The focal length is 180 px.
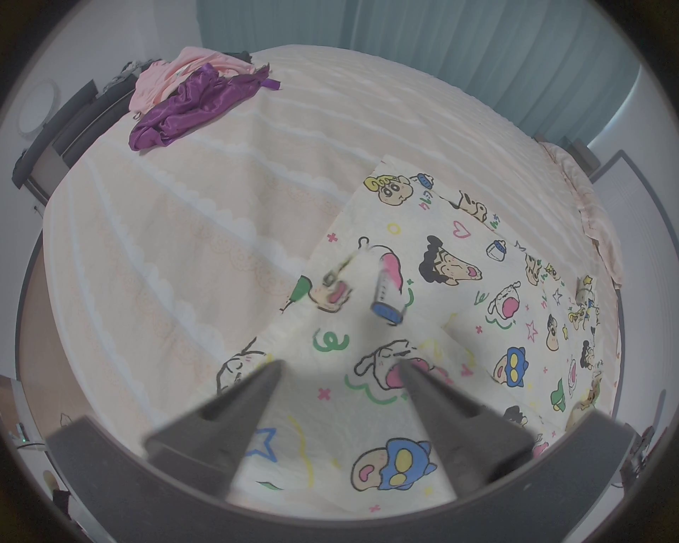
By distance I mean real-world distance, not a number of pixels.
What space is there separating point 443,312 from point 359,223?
96 mm

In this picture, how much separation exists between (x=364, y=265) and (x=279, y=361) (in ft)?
0.281

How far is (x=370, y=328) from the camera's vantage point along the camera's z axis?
115 mm

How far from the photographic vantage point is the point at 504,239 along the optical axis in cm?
16.6

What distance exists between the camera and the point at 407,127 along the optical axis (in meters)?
0.231

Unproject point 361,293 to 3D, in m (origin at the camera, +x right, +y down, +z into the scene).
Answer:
(0.016, 0.015, 0.124)

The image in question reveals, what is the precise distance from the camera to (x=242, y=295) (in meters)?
0.118

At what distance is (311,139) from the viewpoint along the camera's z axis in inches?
7.44

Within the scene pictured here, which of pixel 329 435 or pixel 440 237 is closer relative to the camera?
pixel 329 435

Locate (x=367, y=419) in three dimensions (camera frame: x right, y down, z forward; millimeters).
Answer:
(17, 88, 91)

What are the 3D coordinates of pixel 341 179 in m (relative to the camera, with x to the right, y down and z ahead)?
(0.002, -0.089, 0.165)

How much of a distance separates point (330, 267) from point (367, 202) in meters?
0.070

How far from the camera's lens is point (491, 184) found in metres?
0.211

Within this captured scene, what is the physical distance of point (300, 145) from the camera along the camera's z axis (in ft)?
0.599

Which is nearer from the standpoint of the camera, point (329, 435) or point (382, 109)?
point (329, 435)

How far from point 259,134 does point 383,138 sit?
15.9 centimetres

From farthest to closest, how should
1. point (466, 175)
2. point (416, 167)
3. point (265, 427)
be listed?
point (466, 175) > point (416, 167) > point (265, 427)

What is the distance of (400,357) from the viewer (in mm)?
110

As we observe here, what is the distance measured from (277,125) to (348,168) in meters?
0.129

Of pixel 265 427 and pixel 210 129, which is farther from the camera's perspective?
pixel 210 129

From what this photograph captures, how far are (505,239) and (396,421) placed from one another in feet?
0.714

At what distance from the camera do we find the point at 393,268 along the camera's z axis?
136 mm

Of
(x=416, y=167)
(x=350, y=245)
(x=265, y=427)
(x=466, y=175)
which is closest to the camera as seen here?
(x=265, y=427)
